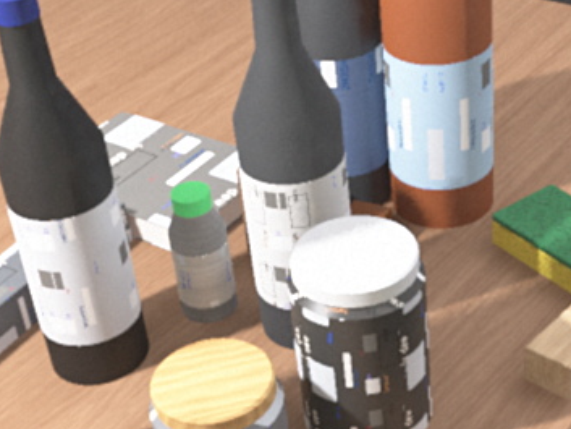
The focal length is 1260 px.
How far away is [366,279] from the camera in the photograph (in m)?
0.777

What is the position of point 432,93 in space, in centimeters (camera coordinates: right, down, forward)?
(11.6, -9.5, 99.0)

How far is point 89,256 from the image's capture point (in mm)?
881

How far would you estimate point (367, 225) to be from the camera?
0.824 meters

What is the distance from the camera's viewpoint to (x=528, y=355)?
2.899 feet

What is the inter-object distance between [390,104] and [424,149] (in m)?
0.046

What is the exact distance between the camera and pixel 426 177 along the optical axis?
3.401 feet

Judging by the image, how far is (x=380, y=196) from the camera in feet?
3.593

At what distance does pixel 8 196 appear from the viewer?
34.00 inches

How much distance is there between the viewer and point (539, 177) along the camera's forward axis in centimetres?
111.2

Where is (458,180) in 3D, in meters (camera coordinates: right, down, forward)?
(0.143, -0.028, 1.036)

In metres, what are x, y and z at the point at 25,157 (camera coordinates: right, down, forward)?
(-0.172, -0.037, 0.838)

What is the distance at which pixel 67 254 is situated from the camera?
875mm
